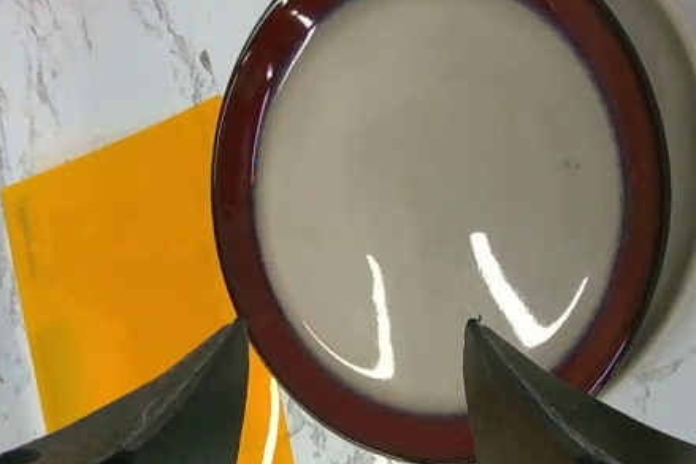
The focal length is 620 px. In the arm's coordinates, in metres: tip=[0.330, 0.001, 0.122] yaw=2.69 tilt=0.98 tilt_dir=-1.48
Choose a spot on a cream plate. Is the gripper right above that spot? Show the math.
Cream plate: pixel (687, 78)
Spot straight below the gripper: (523, 292)
Offset right in the image ~ 0.053 m
Offset up in the image ~ 0.072 m
Image right, in the arm's axes = (cos(yaw), sin(yaw)) = (cos(2.69), sin(2.69)) = (-0.900, 0.436)
Image up, in the arm's axes = (-sin(yaw), cos(yaw)) = (-0.436, -0.900)
Move = offset right * image right + offset up * image up = 0.053 * (-0.900, 0.436) + 0.072 * (-0.436, -0.900) = (-0.079, -0.042) m
Target = tip + move = (0.330, 0.001) + (-0.079, -0.042) = (0.251, -0.041) m
Length of the move = sqrt((-0.079)**2 + (-0.042)**2) = 0.089 m
Lined up (within 0.02 m)? 0.089 >= 0.02, so no
